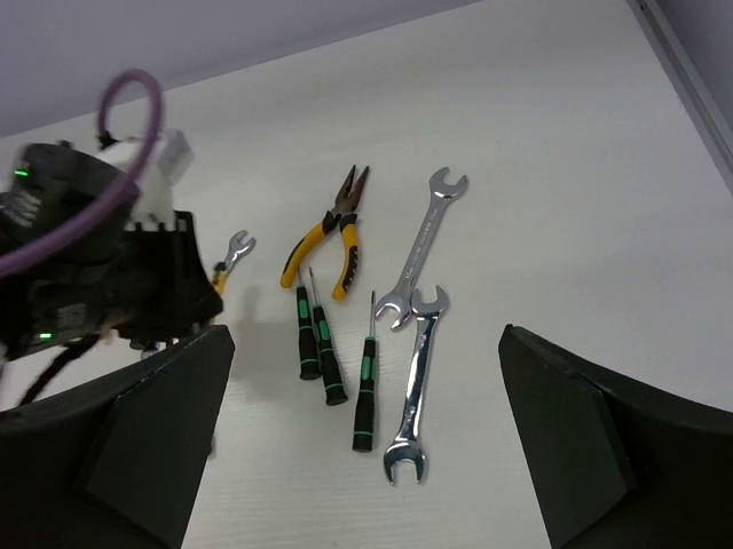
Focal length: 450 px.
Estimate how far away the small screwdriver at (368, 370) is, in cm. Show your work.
Physical span ~ 12.3 cm
Opposite edges: (361, 451), (374, 312)
Apparent span = sqrt((374 - 361)**2 + (451 - 312)**2) = 140 px
Depth = focal length * physical span / apparent span = 450 * 12.3 / 140 = 39.5 cm
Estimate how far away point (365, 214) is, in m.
0.476
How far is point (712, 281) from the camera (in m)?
0.355
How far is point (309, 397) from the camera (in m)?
0.403
